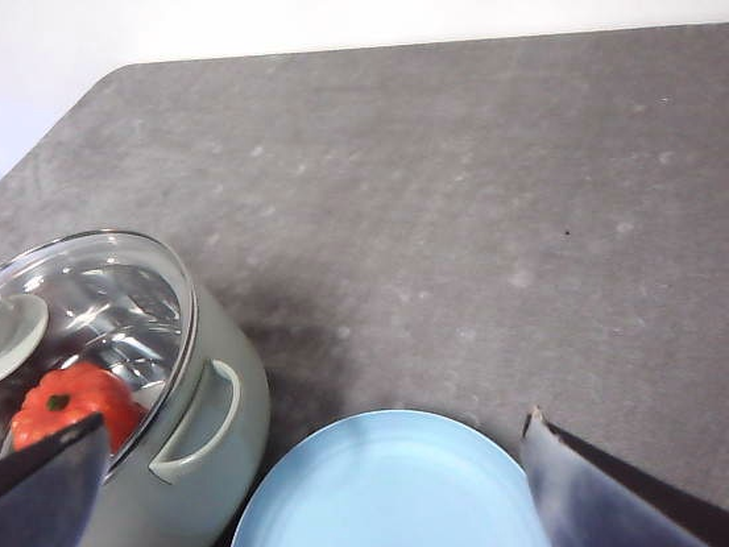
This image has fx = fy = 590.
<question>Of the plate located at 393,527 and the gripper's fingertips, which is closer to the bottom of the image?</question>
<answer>The plate located at 393,527</answer>
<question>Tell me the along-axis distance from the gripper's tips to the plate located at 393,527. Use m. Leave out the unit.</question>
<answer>0.189</answer>
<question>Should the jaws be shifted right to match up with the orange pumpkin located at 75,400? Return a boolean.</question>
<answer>False</answer>
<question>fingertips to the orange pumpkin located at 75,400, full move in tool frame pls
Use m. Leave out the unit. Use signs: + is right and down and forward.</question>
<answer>(-0.162, 0.126, 0.238)</answer>
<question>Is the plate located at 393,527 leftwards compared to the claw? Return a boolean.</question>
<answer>False</answer>
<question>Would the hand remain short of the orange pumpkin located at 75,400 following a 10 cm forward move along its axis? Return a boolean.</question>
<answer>True</answer>
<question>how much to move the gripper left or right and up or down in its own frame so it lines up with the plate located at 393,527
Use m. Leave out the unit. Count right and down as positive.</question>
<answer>(0.049, 0.192)</answer>
